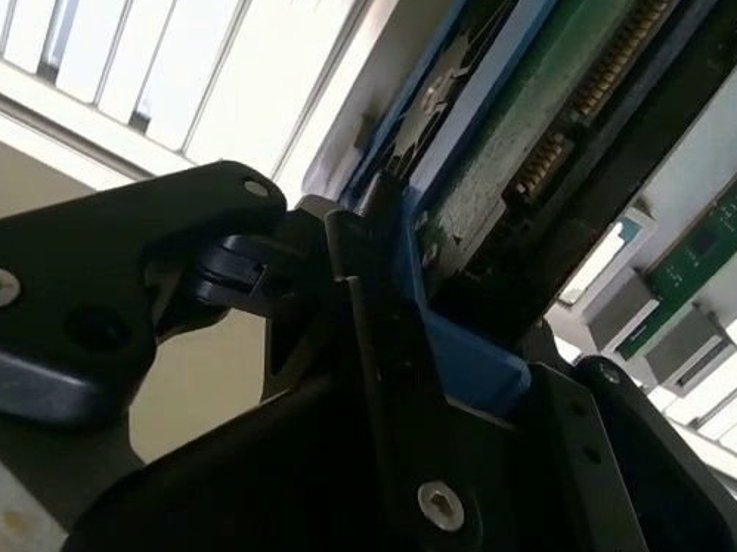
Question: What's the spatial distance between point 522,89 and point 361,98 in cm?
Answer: 12.4 cm

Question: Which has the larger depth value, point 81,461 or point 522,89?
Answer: point 522,89

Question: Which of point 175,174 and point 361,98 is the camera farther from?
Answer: point 361,98

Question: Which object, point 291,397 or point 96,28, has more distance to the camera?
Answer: point 96,28

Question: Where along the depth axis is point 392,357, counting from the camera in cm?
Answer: 8.6 cm

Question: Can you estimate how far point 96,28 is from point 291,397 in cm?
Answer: 21.8 cm

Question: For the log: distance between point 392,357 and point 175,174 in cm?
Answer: 5.2 cm

